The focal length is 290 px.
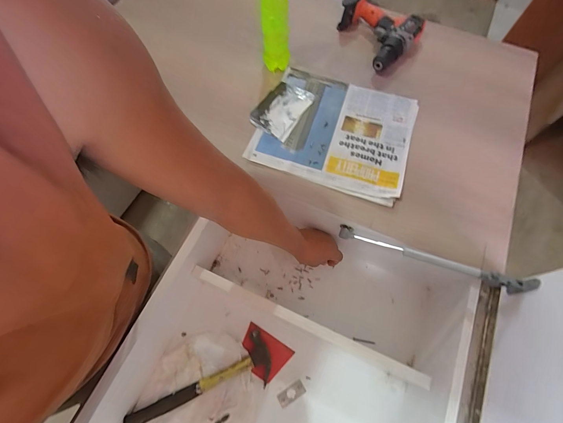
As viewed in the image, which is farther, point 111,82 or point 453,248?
point 453,248

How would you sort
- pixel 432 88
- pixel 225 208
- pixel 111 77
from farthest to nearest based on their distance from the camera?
pixel 432 88
pixel 225 208
pixel 111 77

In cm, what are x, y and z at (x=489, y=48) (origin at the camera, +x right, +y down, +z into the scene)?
(49.8, -39.0, 69.9)

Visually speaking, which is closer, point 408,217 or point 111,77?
point 111,77

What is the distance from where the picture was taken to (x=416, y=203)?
55.8 centimetres

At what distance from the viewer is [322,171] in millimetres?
582

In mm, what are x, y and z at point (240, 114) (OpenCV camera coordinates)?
(-91, -216, 646)

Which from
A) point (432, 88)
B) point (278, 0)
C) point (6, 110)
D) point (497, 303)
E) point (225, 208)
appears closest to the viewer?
point (6, 110)

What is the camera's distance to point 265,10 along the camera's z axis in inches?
22.84

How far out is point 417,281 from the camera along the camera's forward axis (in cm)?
67.5

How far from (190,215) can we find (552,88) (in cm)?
164.6

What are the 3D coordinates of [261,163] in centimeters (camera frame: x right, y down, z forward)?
(-4.1, -9.7, 58.7)

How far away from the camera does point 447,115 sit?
655 millimetres

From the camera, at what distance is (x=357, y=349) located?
1.764 feet

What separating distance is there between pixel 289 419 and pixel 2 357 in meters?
0.51

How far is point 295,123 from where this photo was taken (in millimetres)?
629

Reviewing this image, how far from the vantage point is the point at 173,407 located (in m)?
0.55

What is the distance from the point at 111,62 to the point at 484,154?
2.203 feet

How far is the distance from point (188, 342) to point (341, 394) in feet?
1.10

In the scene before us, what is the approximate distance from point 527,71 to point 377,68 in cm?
32.7

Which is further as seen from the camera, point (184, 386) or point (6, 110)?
point (184, 386)

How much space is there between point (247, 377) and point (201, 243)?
0.31 metres

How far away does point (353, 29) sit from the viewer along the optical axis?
738mm
